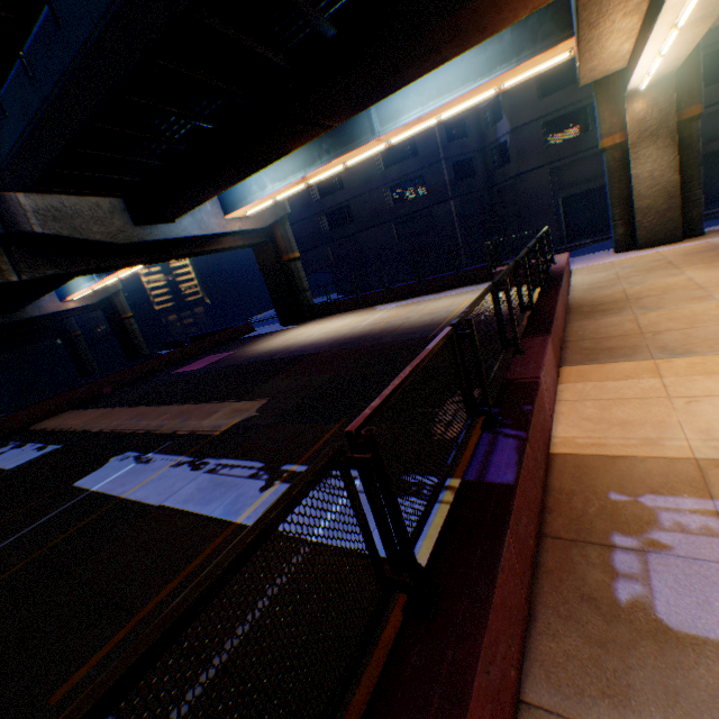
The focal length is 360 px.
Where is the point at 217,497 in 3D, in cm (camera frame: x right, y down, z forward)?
(-251, 243, 634)

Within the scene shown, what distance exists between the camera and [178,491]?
6.98 m

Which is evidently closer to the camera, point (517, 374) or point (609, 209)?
point (517, 374)

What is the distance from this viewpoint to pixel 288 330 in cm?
2489

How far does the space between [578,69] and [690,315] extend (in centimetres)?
918

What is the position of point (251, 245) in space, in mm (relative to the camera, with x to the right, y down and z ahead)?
(-7511, -7900, 24906)

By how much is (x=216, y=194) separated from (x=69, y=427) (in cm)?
1208

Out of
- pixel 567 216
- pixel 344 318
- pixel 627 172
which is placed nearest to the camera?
pixel 627 172

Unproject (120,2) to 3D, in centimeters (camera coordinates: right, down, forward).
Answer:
(-559, -835, 841)

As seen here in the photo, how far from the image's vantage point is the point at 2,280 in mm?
13875

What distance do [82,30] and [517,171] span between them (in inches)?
1023

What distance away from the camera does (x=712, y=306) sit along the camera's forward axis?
311 inches

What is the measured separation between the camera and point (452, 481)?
16.1ft

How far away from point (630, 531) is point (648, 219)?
17.1 m

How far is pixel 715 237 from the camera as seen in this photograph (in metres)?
14.0

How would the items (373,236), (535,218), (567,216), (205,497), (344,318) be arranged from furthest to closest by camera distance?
(373,236) → (567,216) → (535,218) → (344,318) → (205,497)

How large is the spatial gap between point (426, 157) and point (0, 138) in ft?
84.4

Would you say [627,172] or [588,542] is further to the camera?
[627,172]

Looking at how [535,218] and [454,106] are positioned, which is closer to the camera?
[454,106]

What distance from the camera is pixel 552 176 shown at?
84.3 feet

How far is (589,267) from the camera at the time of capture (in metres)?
15.5

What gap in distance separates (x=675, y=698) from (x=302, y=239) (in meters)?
39.1

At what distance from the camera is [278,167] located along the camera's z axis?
59.4 feet
